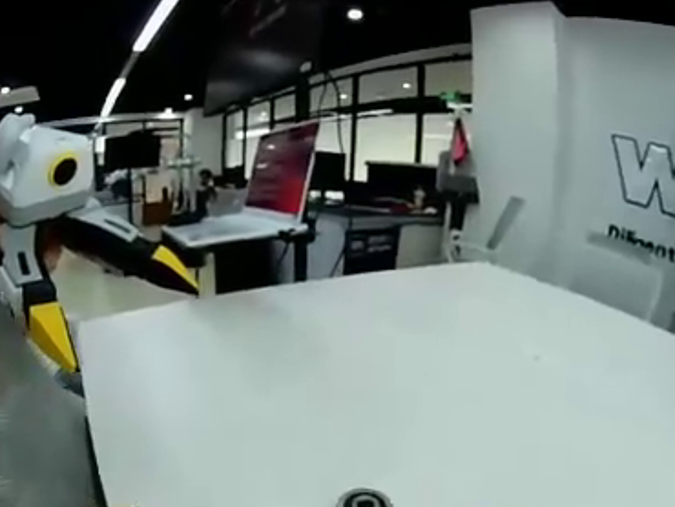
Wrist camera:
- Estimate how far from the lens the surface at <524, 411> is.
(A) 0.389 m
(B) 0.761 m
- (A) 0.389 m
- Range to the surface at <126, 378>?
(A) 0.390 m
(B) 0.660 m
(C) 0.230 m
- (A) 0.390 m
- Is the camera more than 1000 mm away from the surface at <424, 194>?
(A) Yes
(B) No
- (A) Yes
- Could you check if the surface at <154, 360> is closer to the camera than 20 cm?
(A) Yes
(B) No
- (B) No
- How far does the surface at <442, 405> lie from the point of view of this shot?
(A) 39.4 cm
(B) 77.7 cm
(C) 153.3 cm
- (A) 39.4 cm
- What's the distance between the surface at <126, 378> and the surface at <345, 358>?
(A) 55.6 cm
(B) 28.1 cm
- (B) 28.1 cm
